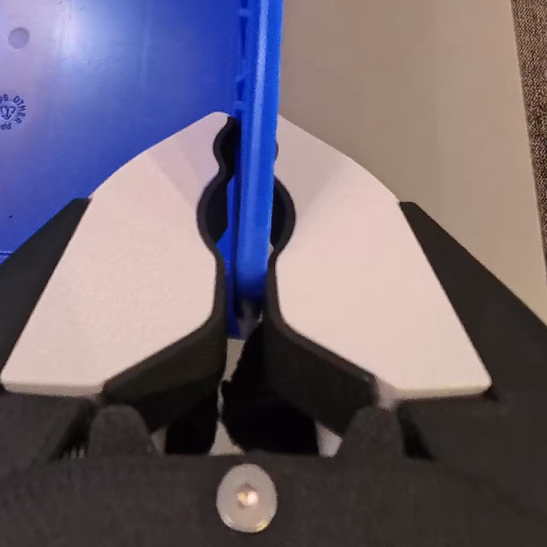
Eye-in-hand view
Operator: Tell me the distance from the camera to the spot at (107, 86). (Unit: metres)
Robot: 0.181
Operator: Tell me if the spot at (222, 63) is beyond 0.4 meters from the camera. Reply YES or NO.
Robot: NO
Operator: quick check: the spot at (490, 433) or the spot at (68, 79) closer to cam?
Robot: spot at (490, 433)
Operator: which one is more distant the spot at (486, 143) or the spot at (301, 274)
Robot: spot at (486, 143)
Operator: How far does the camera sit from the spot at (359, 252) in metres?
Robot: 0.087
